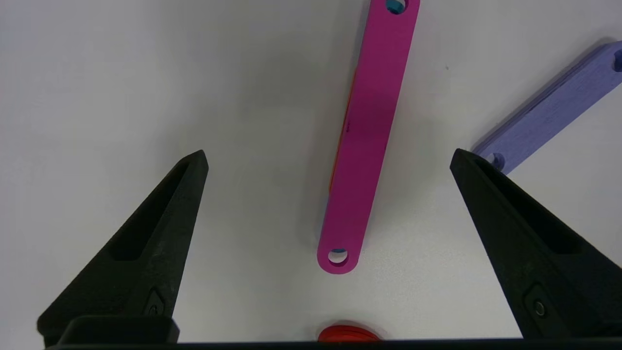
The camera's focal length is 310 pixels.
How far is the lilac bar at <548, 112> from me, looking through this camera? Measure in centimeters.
About 14.5 centimeters
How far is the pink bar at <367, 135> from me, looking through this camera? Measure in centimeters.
About 13.5 centimeters
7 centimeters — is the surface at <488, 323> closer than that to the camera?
No
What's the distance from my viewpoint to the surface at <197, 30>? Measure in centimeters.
About 13.8 centimeters
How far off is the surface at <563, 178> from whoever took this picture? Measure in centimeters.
About 16.0 centimeters
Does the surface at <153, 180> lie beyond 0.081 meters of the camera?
Yes
